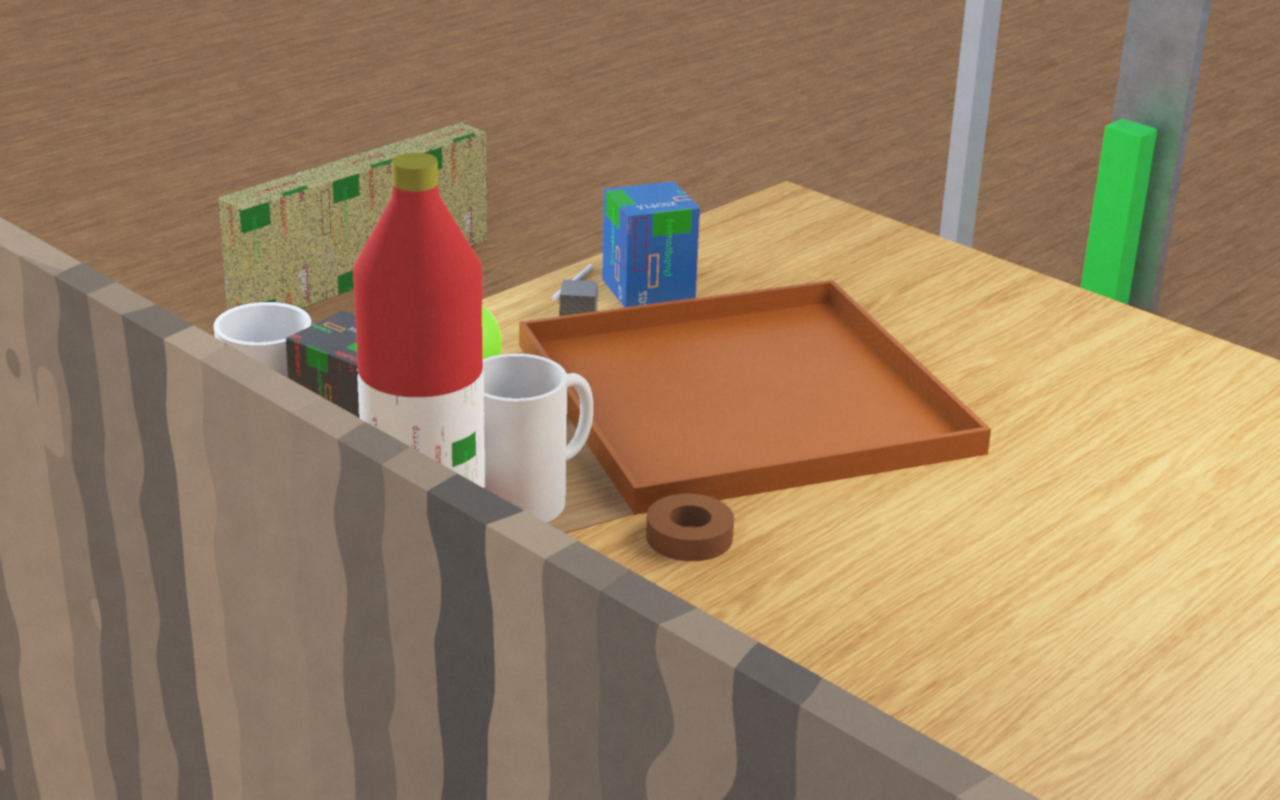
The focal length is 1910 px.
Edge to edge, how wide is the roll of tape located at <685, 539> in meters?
Something like 0.07 meters.

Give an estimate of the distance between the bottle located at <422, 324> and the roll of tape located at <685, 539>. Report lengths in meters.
That's roughly 0.27 meters.

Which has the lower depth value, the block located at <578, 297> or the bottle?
The bottle is nearer the lens.

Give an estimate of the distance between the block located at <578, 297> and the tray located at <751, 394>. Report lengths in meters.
Roughly 0.20 meters.

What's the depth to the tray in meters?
Maybe 1.65 meters.

